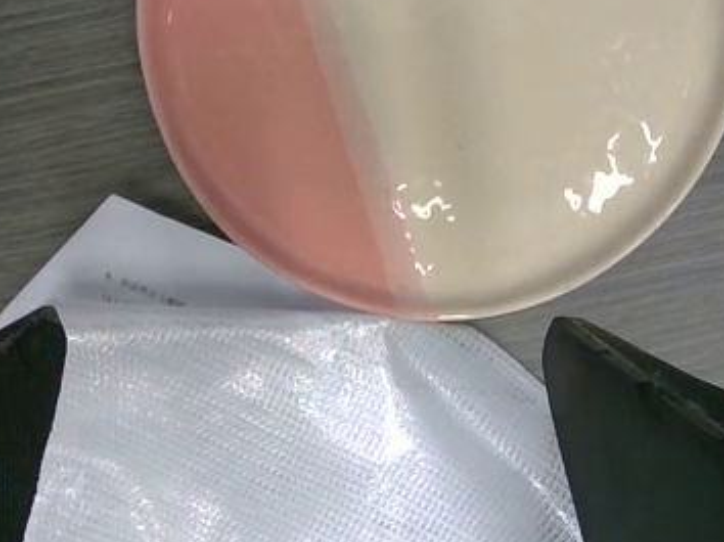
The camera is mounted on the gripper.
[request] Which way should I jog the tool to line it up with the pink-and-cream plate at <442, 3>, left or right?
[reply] right
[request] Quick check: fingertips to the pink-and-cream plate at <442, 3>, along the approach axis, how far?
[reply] roughly 16.3 cm
